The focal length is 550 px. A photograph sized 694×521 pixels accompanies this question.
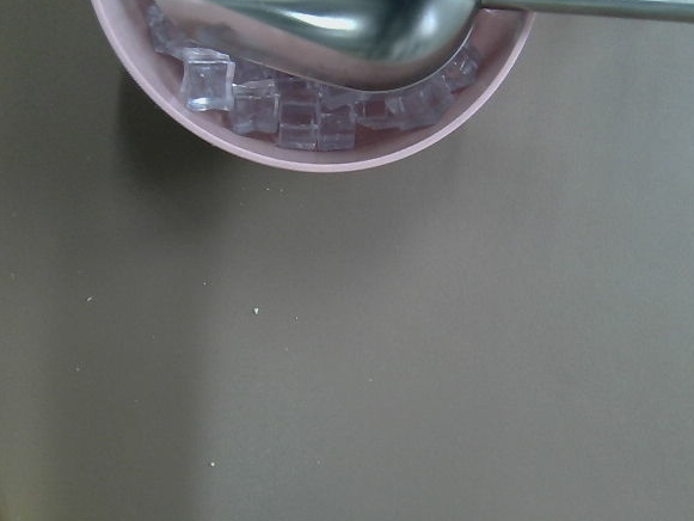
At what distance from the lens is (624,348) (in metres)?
0.365

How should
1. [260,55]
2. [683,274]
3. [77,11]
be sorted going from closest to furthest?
[260,55] → [77,11] → [683,274]

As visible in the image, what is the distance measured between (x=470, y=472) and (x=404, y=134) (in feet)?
0.735

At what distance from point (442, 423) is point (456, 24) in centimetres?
23.9

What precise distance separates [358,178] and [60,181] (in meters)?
0.177

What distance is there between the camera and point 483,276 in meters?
0.353

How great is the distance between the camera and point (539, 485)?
0.366 meters

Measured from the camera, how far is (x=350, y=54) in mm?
245

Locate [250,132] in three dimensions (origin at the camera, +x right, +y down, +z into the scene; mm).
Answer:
(-49, -66, 281)

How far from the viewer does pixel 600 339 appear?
1.192 ft

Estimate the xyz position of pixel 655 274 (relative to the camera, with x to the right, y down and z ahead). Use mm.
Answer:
(203, 9, 364)

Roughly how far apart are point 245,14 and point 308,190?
11.8 centimetres

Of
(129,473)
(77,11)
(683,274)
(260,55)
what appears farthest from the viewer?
(683,274)

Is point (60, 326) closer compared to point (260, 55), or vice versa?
point (260, 55)

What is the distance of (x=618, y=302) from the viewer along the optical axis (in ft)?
1.191

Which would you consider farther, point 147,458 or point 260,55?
point 147,458

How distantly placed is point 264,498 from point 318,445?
0.047 m

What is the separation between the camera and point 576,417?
0.365 m

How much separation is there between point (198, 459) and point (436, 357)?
16.1 centimetres

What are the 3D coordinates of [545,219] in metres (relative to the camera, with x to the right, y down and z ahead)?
(0.127, -0.026, 0.354)

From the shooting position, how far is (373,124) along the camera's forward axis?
0.940 ft

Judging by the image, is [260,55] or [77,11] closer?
[260,55]

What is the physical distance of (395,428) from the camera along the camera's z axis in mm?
354
